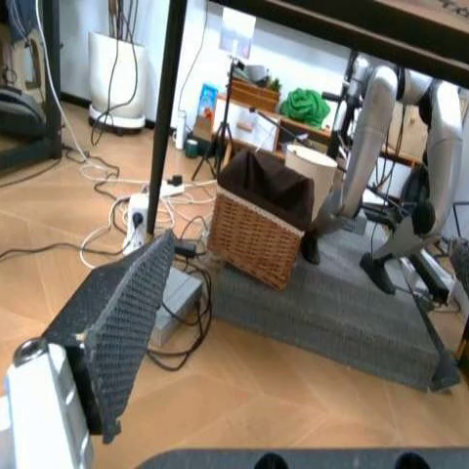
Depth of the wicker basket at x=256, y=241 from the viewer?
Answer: 105.4 cm.
